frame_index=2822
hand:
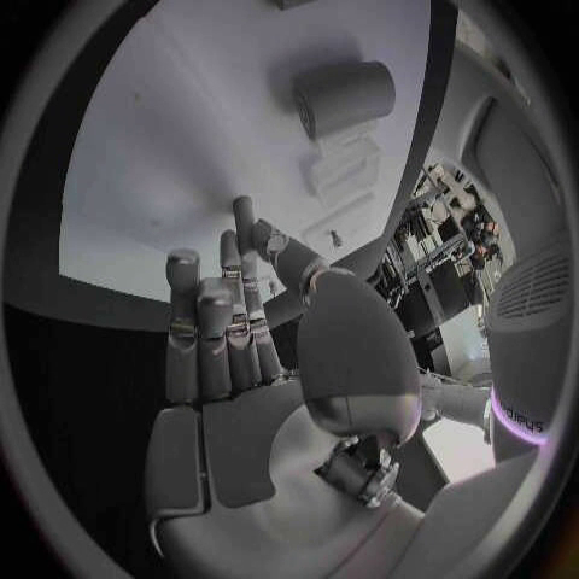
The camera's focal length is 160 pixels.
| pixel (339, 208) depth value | 8 inches |
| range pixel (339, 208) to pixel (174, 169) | 7 inches |
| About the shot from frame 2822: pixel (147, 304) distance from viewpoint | 8 inches |
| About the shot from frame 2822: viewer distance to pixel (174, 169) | 3 inches |
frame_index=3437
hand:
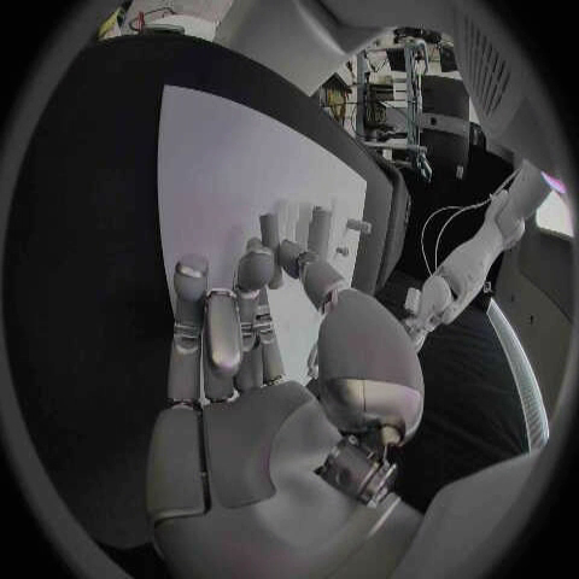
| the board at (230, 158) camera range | 4 inches |
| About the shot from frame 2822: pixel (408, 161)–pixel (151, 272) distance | 13 inches |
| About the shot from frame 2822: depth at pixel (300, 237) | 9 inches |
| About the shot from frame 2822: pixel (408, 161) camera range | 6 inches |
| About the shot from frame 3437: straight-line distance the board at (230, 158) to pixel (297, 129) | 3 inches |
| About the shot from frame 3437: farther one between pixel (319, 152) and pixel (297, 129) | pixel (319, 152) |
